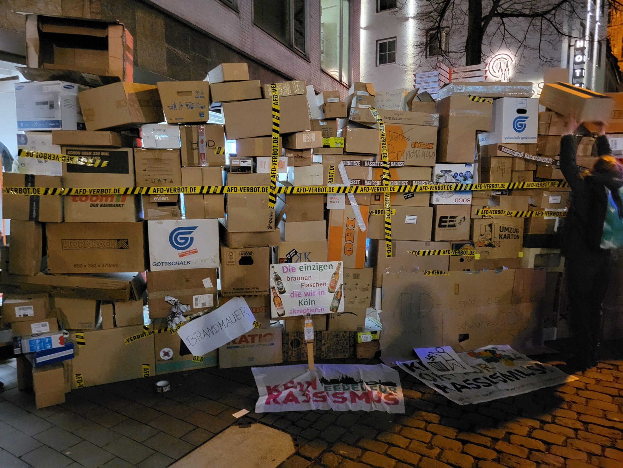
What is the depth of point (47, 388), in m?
3.11
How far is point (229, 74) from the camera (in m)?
3.54
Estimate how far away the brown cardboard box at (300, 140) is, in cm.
377.3
